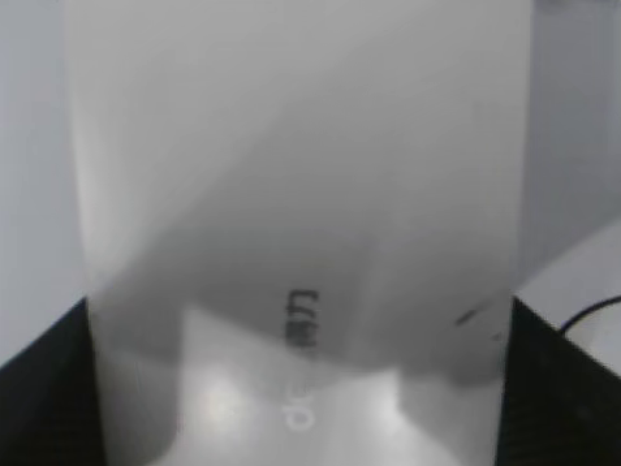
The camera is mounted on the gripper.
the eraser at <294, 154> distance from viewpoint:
81 millimeters
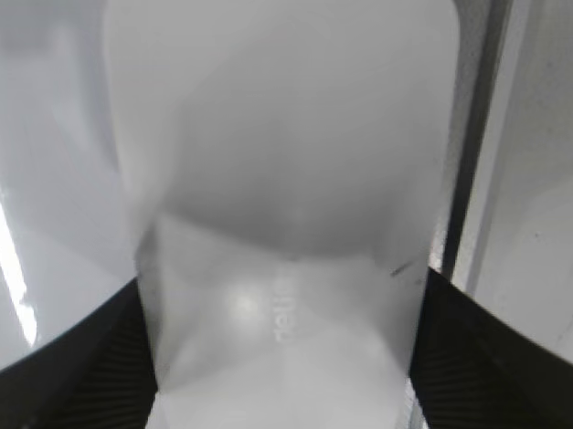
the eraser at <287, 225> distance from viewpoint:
85 millimeters
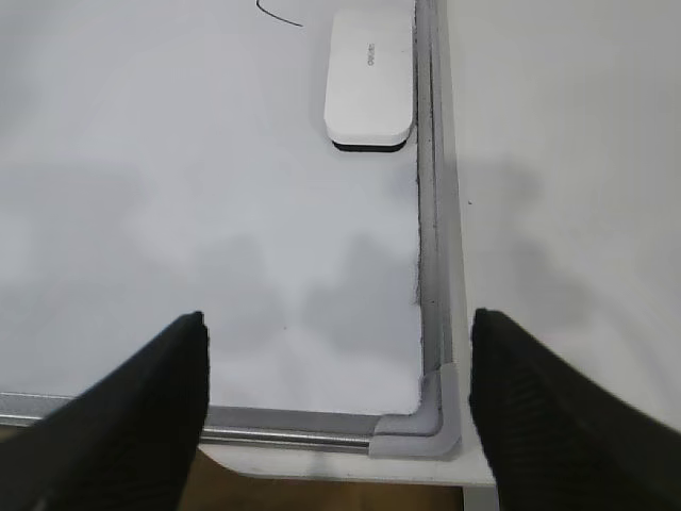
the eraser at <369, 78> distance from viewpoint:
397 millimeters
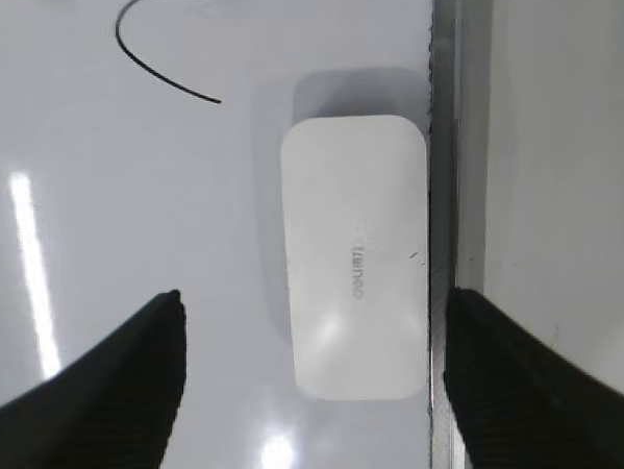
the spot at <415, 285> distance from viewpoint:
244 millimeters
